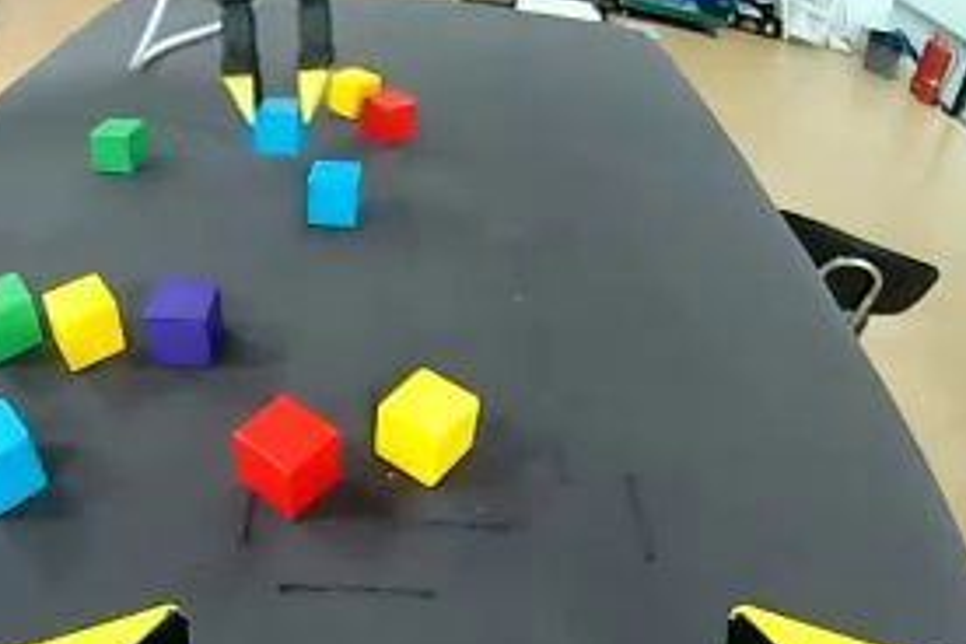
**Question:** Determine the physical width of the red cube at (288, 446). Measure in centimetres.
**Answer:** 4.3

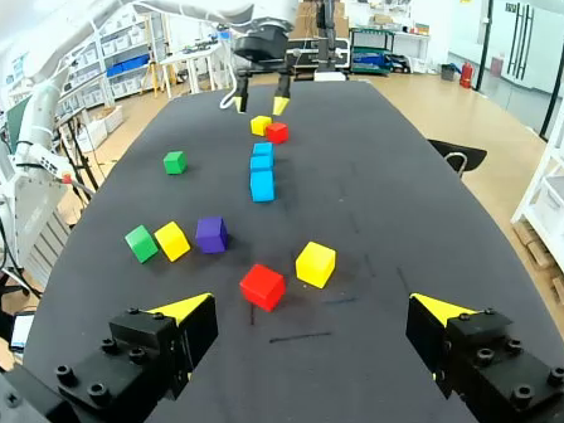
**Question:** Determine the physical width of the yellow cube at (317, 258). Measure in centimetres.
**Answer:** 3.6

